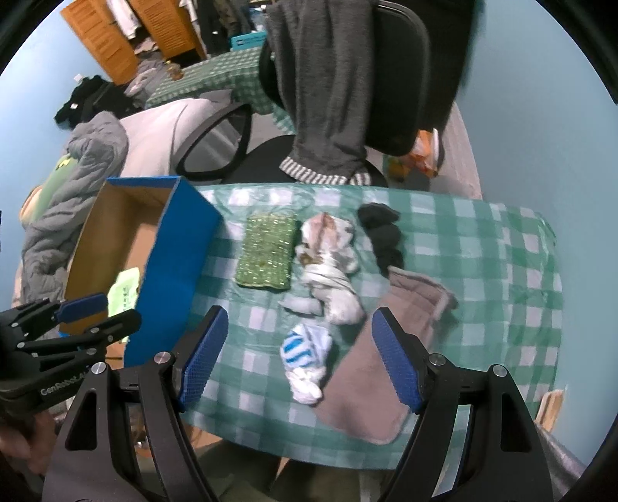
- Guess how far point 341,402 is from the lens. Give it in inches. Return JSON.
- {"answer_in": 8.8}
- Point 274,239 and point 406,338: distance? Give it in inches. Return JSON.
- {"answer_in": 9.6}
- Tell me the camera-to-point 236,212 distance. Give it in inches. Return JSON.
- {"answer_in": 14.1}
